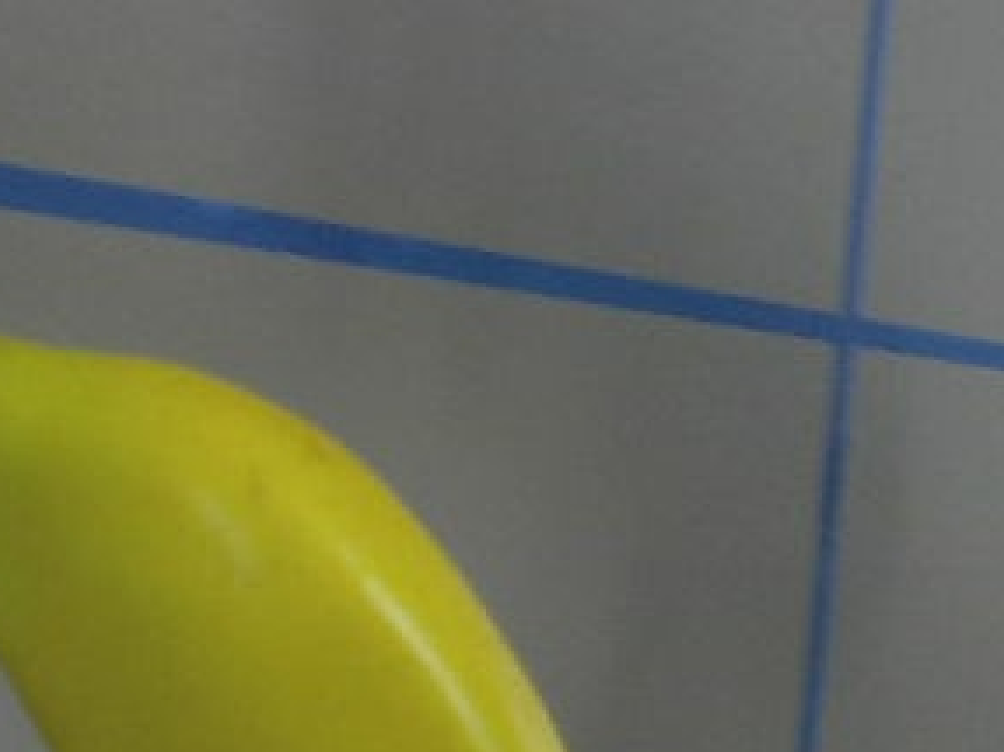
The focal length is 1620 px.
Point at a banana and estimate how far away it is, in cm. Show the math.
Pixel: (295, 725)
Endpoints: (51, 748), (379, 480)
Size in pixels = √((379 - 51)² + (748 - 480)²) = 424 px
Real size ≈ 3.5 cm
Depth = focal length × real size / size in pixels = 1620 × 3.5 / 424 = 13.4 cm
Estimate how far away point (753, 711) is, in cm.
53.5
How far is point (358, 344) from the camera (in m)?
0.429
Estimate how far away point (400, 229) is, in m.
0.436
